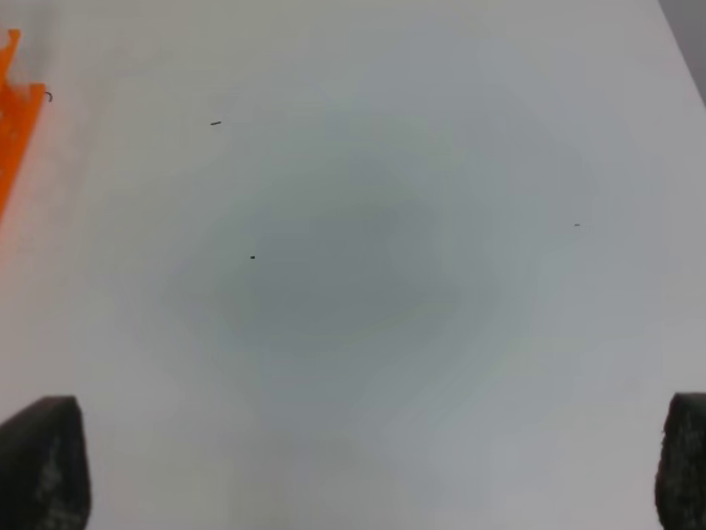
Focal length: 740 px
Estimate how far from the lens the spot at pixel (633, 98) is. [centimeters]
Its depth is about 53.0 cm.

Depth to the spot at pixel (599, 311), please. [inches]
The depth is 16.8 in.

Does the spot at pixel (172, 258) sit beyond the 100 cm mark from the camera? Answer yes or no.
no

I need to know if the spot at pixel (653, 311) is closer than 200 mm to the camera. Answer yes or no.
no

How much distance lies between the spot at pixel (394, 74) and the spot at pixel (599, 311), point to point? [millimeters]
I'd say 236 mm.

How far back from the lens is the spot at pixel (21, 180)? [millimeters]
The spot at pixel (21, 180) sits about 495 mm away.

